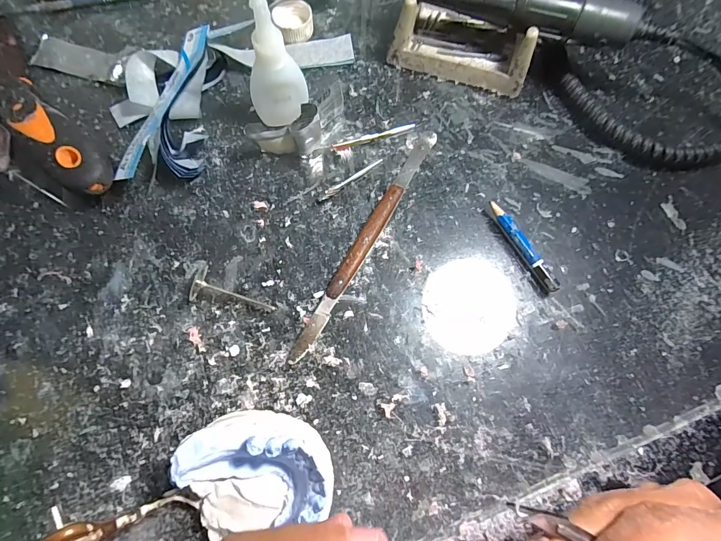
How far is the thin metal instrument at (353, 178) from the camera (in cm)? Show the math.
Edge pixels: (318, 200), (381, 159)
True size across the line of sight ≈ 5.0 cm
Apparent size = sqrt((381 - 318)^2 + (200 - 159)^2) = 75 px
Focal length ≈ 380 px
Depth = focal length * true size / apparent size = 380 * 5.0 / 75 = 25.3 cm
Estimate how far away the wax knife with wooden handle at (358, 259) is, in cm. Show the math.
Edge pixels: (430, 133), (291, 365)
True size across the line of sight ≈ 16.7 cm
Apparent size = sqrt((430 - 291)^2 + (365 - 133)^2) = 270 px
Depth = focal length * true size / apparent size = 380 * 16.7 / 270 = 23.5 cm
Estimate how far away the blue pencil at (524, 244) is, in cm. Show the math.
Edge pixels: (491, 201), (555, 292)
True size across the line of sight ≈ 6.9 cm
Apparent size = sqrt((555 - 491)^2 + (292 - 201)^2) = 111 px
Depth = focal length * true size / apparent size = 380 * 6.9 / 111 = 23.6 cm
